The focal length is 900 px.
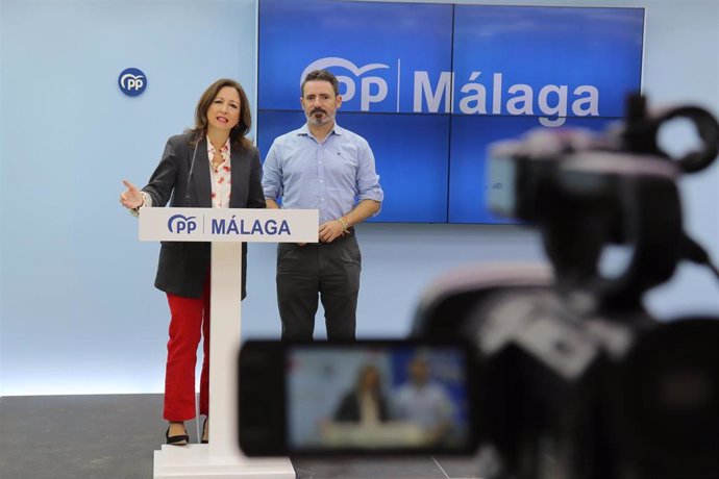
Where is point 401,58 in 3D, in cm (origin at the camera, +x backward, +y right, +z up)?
(-453, 21, 91)

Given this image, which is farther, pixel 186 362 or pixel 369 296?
pixel 369 296

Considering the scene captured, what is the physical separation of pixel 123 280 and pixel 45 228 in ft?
1.56

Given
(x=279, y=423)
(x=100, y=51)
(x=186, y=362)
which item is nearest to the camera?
(x=279, y=423)

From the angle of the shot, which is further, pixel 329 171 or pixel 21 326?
pixel 21 326

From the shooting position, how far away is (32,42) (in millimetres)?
4512

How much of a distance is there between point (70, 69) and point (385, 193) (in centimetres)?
171

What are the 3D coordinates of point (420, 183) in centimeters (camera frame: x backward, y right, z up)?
(-460, 31, 29)

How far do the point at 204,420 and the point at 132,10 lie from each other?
2.09 meters

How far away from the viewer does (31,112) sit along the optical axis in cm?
453

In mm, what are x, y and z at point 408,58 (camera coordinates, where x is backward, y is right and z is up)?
(-4531, 251, 915)

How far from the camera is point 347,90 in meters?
4.50

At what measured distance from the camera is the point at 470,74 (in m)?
4.57

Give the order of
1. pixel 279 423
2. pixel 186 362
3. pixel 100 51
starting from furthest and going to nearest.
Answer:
pixel 100 51
pixel 186 362
pixel 279 423

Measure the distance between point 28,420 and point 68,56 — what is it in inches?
70.8

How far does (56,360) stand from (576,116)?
3000 mm

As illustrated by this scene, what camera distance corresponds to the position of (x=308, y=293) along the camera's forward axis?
368cm

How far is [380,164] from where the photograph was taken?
4.55 metres

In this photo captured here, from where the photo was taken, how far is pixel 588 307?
1.78 ft

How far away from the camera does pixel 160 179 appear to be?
3361 millimetres

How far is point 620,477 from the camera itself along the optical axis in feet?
1.69

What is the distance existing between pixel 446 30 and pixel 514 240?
117 centimetres

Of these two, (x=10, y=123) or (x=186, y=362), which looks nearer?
(x=186, y=362)
